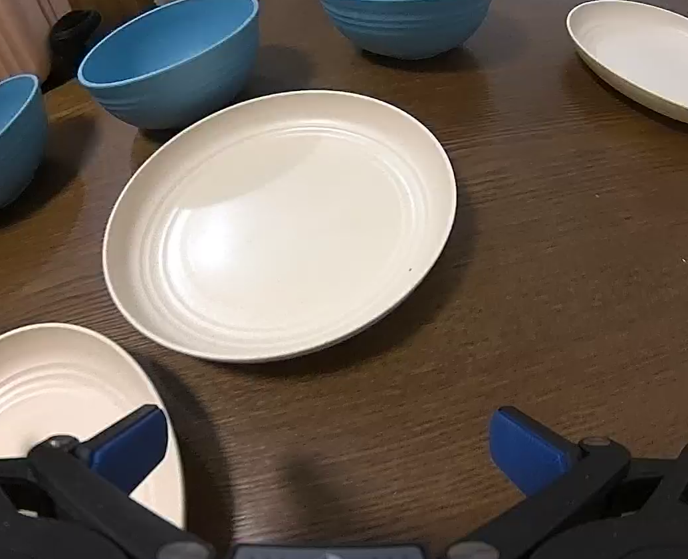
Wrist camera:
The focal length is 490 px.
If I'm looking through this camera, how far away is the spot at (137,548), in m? Close to 0.055 m.
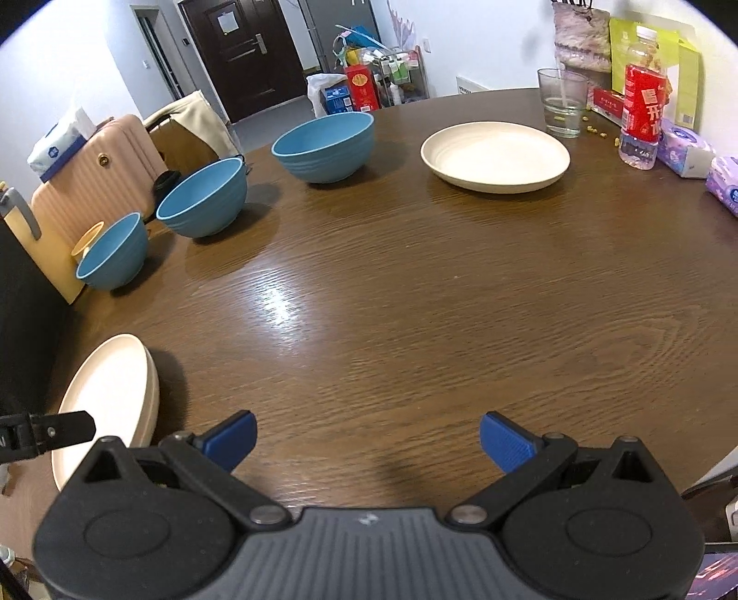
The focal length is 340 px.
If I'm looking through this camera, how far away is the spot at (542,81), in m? Close to 0.376 m.
